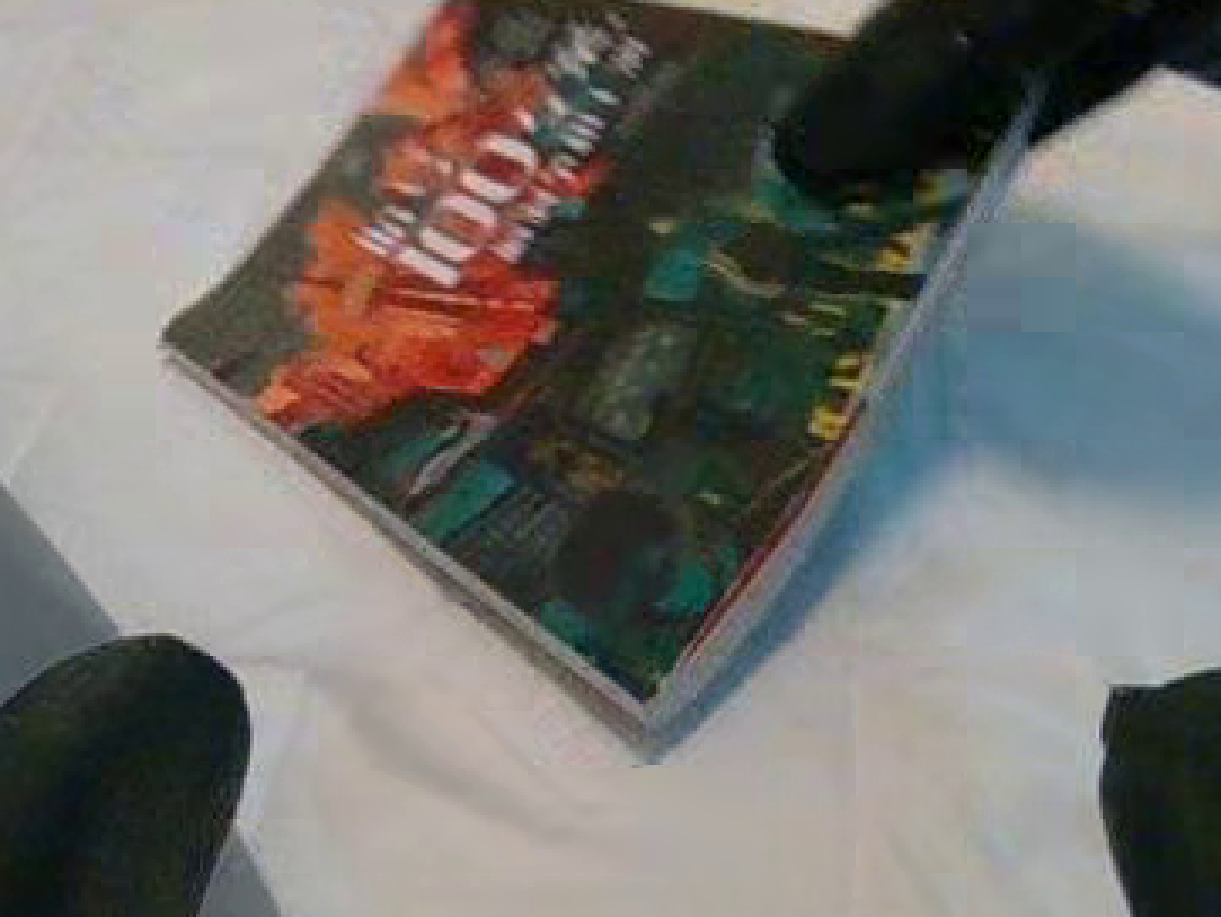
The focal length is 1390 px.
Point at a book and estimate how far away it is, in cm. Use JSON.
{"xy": [553, 323], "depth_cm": 34.0}
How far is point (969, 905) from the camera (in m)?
0.283
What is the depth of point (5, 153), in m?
0.502
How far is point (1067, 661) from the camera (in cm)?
30.6
